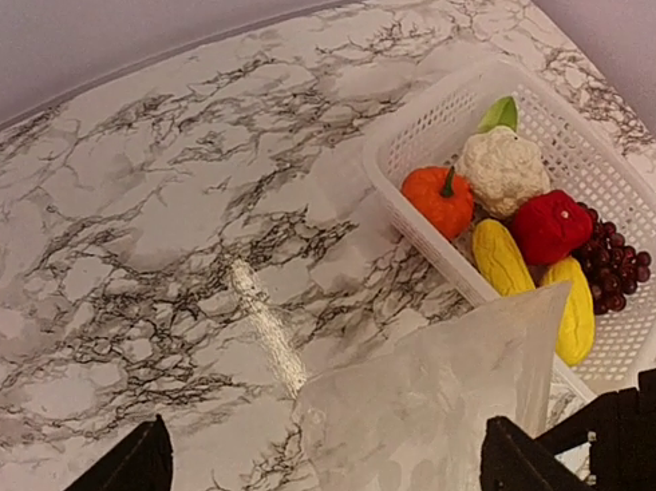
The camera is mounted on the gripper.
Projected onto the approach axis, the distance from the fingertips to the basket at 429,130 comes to 40.5 centimeters.
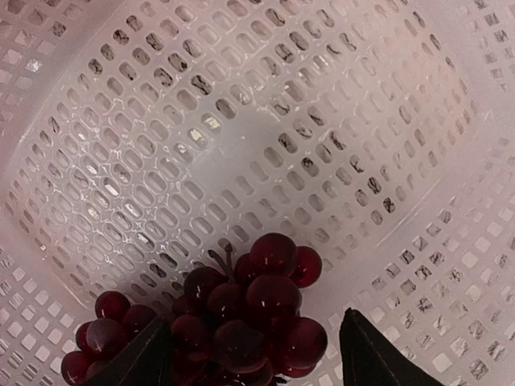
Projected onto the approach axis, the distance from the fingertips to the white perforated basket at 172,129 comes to 6.5 centimeters.
